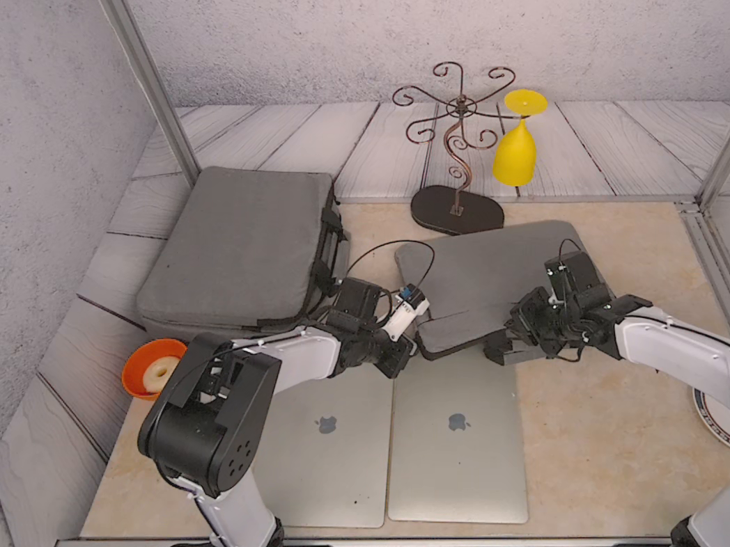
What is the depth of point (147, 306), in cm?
93.4
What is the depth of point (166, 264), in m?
1.000
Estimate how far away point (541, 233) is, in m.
1.149
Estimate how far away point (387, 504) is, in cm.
80.1
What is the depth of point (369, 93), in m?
1.070
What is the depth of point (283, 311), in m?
0.948
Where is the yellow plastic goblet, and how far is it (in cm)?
(514, 149), 97.9 cm
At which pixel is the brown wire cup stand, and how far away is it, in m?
(457, 208), 1.180 m
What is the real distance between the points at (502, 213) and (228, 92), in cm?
62.8
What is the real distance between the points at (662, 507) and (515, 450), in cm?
23.1
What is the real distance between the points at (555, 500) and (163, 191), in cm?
94.0
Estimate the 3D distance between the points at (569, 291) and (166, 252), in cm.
77.4
